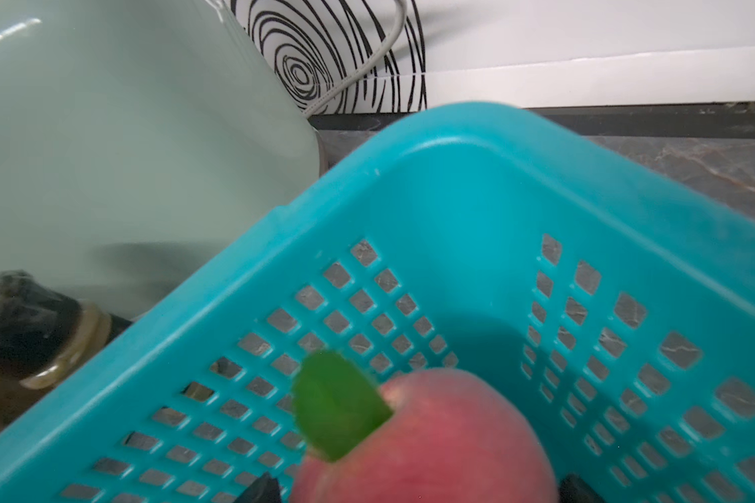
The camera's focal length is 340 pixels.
How close are the fingertips to the teal basket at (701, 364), distance-wise? Roughly is fine. Answer: 70mm
